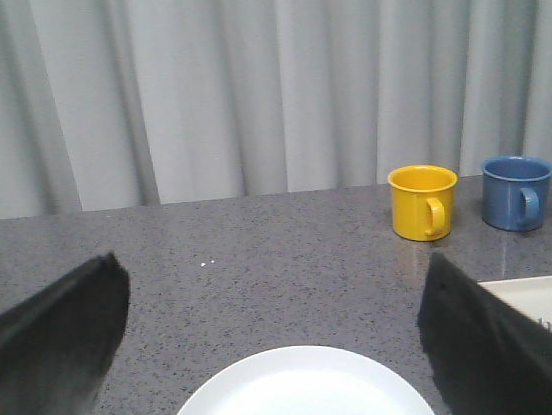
Q1. camera to pixel column 38, row 361 distance pls
A1. 7.9 centimetres

Q2. Distance from camera to pixel column 325, row 55: does it exceed 30 centimetres? (Y/N)
A2. Y

Q3. Where along the depth axis is pixel column 452, row 241, counting from the camera?
A3. 57.6 centimetres

Q4. How far from the camera would you say pixel column 137, row 303 is?
A4. 52.8 centimetres

Q5. Pixel column 452, row 241 from pixel column 461, row 361, distance?
A5. 51.4 centimetres

